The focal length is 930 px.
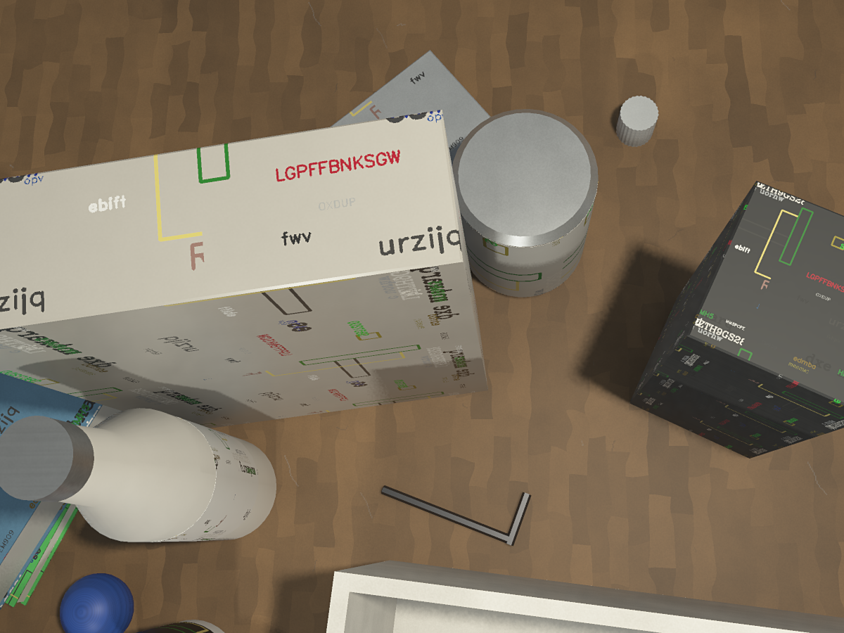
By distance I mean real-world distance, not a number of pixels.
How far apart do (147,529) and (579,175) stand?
0.863ft

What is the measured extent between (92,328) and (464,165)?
0.220 meters

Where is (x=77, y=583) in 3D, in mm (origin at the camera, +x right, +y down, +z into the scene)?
(-192, 149, 522)

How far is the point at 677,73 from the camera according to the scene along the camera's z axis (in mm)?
589

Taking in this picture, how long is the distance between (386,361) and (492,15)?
28.8 cm

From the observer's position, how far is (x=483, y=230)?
465mm

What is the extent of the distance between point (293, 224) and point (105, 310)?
66mm

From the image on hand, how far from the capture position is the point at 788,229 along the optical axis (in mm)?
365

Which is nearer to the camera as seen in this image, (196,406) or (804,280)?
(804,280)

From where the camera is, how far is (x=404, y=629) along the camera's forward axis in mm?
526

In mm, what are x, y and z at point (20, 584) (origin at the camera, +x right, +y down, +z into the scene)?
(-233, 156, 542)

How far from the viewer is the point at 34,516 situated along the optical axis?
20.65 inches

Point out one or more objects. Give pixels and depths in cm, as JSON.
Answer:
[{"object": "bottle", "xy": [141, 475], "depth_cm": 38.7}, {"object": "box", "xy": [245, 276], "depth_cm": 29.8}]

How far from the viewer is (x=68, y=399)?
1.738 feet

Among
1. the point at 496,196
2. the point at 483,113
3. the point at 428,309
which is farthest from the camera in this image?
the point at 483,113

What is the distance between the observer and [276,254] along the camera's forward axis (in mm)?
299

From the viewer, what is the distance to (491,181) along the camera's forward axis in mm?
468
